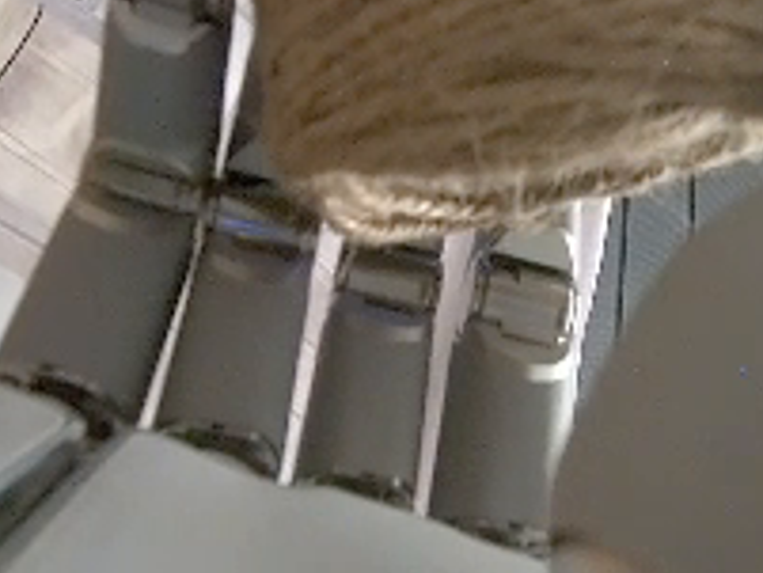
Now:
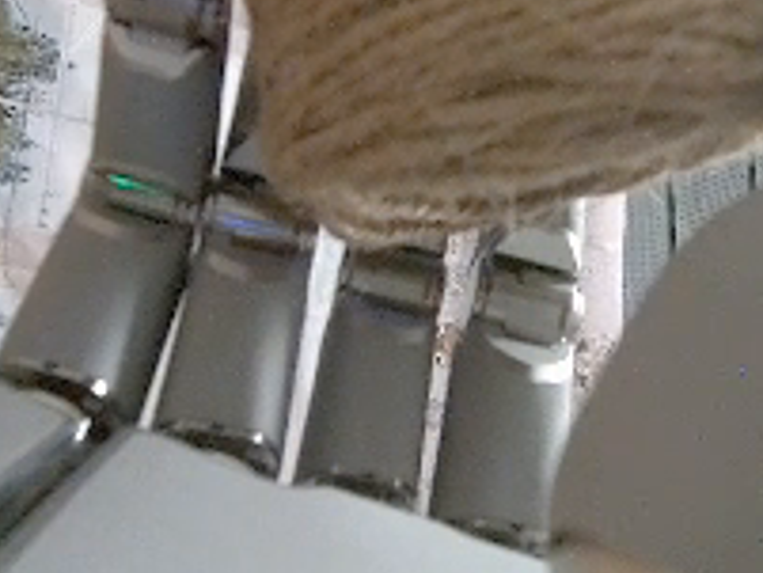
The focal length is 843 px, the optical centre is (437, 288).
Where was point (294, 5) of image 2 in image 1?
moved
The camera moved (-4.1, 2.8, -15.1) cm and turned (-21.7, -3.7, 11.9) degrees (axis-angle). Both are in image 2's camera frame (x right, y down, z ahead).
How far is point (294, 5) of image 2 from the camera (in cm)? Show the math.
In image 1: it moved, so can't triangulate
Estimated depth ≈ 8.5 cm
